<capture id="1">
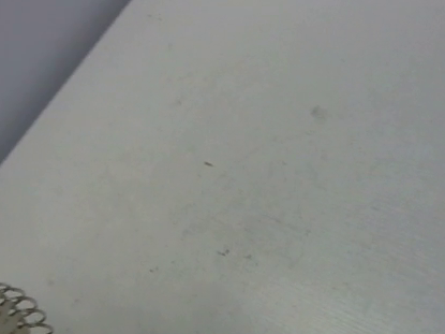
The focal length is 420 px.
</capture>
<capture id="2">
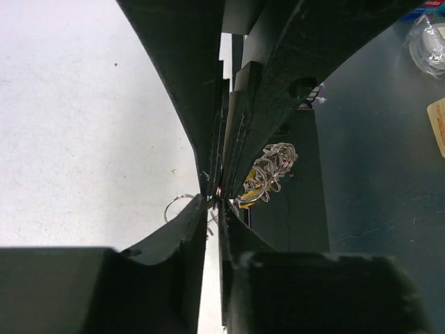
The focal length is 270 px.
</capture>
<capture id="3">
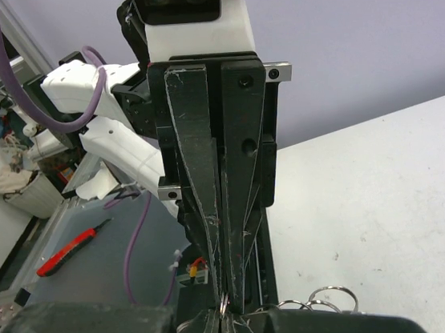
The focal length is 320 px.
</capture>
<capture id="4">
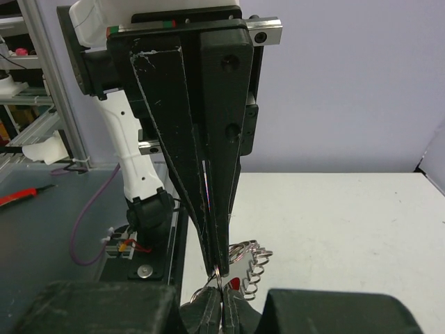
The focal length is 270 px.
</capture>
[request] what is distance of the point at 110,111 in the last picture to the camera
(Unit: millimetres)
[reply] 445 millimetres
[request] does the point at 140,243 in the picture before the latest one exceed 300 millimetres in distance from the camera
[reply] yes
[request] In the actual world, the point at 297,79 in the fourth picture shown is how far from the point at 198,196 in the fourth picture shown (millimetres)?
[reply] 630 millimetres
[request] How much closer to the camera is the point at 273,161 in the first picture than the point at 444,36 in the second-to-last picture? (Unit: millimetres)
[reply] 178 millimetres
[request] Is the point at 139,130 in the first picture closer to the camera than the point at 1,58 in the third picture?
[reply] no
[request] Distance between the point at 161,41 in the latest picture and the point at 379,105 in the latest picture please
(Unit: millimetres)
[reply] 770 millimetres
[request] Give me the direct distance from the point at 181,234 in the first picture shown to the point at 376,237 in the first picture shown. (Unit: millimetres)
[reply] 179 millimetres
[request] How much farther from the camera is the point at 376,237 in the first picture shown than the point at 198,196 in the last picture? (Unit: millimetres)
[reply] 204 millimetres
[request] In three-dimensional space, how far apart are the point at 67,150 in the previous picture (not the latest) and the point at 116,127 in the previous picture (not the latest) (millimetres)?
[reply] 1097 millimetres
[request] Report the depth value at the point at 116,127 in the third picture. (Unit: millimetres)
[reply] 467 millimetres
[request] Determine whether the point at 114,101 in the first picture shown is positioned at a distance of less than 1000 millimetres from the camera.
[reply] yes
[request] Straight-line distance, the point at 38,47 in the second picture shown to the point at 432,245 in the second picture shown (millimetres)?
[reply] 839 millimetres
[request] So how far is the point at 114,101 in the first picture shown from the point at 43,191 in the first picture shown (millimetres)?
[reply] 157 millimetres
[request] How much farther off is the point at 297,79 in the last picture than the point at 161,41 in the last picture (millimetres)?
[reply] 577 millimetres
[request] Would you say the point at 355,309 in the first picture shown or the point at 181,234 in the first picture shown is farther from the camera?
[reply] the point at 181,234 in the first picture shown
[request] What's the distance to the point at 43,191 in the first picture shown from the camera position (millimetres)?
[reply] 546 millimetres
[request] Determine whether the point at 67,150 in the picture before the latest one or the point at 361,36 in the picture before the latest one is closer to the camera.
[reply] the point at 361,36 in the picture before the latest one
